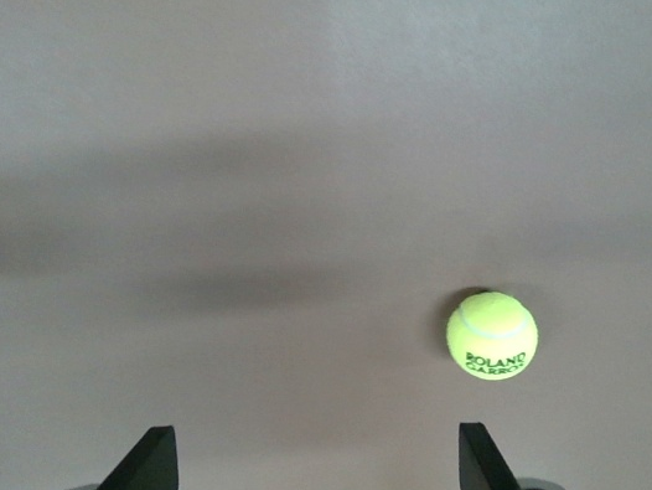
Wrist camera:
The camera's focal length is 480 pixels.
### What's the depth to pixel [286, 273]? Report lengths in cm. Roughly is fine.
40 cm

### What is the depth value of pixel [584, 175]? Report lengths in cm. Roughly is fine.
36 cm

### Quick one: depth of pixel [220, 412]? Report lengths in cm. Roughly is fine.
45 cm

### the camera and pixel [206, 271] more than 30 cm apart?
yes

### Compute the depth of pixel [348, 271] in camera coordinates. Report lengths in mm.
400 mm

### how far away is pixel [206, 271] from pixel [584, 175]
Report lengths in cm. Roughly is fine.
31 cm

